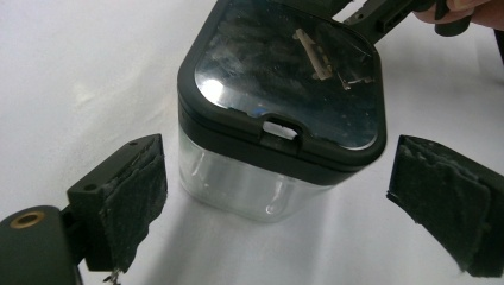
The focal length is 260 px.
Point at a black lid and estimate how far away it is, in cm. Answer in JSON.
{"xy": [281, 89], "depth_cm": 8.7}
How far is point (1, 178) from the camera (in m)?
0.132
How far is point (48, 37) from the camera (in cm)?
18.2
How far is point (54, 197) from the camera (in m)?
0.133
